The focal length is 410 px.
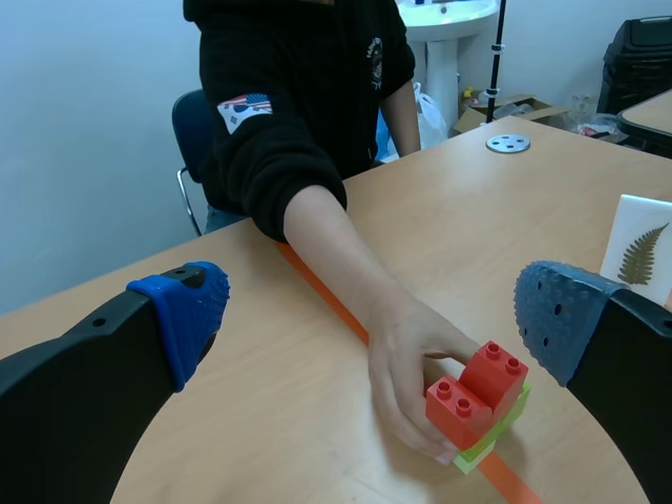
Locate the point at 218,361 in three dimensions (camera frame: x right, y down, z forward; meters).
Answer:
(-0.124, 0.105, 0.424)

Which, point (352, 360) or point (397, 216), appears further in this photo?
point (397, 216)

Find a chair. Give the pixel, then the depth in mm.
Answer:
(190, 127), 880 mm

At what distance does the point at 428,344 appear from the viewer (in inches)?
12.81

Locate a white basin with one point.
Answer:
(446, 16)

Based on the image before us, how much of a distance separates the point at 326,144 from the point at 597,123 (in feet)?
6.272

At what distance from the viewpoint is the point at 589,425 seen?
328 millimetres

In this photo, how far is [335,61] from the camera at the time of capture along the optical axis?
663mm

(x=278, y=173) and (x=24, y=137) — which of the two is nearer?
(x=278, y=173)

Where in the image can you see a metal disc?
(507, 142)

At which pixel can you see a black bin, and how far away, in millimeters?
(637, 57), 1931 millimeters

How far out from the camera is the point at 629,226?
40.0 cm

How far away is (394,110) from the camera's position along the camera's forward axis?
92.5 centimetres

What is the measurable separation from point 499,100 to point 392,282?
2270 millimetres

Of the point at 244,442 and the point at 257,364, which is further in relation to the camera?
the point at 257,364

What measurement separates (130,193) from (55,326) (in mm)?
521

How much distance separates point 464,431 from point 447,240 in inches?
13.56

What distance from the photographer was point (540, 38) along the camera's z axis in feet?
7.134

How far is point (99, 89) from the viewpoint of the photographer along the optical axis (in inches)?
32.67

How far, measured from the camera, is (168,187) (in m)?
1.008

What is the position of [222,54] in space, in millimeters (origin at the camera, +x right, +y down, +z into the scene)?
(-161, -281, 560)
